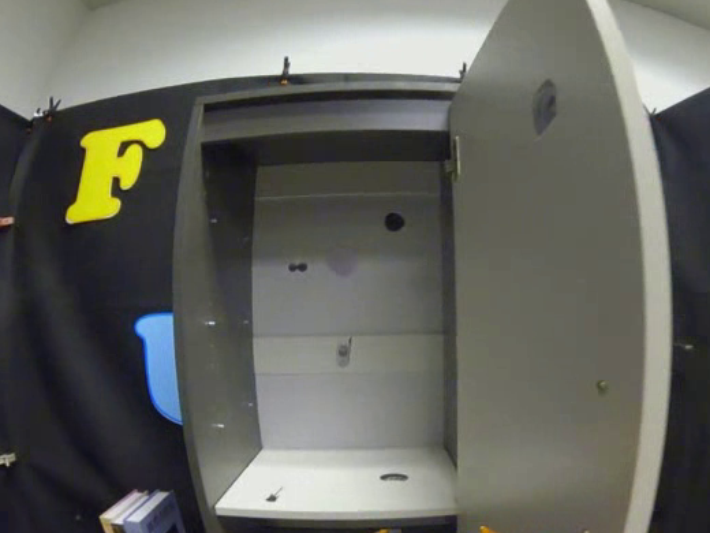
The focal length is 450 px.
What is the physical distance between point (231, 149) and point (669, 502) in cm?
131.1

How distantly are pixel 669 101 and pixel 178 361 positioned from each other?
145.4 cm

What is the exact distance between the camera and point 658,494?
31.80 inches

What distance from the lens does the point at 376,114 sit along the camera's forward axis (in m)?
0.523

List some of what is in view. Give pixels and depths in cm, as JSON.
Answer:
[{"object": "grey shoe cabinet", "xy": [215, 353], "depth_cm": 58.9}]

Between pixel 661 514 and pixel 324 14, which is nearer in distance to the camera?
pixel 661 514

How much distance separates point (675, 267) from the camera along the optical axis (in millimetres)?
917

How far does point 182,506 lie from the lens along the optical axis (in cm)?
86.4

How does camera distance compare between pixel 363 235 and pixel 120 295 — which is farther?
pixel 120 295

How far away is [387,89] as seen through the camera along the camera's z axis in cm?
50.1

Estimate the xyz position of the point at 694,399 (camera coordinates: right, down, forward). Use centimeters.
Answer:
(79.0, 33.0, 78.3)

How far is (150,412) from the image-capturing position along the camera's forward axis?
91.2 centimetres

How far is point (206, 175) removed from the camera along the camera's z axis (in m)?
0.575

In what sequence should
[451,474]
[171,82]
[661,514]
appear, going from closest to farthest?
1. [451,474]
2. [661,514]
3. [171,82]

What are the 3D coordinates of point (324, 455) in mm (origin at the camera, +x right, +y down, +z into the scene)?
(-62, 358, 689)

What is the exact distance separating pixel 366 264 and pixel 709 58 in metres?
1.527

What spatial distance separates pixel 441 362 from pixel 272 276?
0.351 metres

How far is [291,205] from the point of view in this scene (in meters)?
0.813
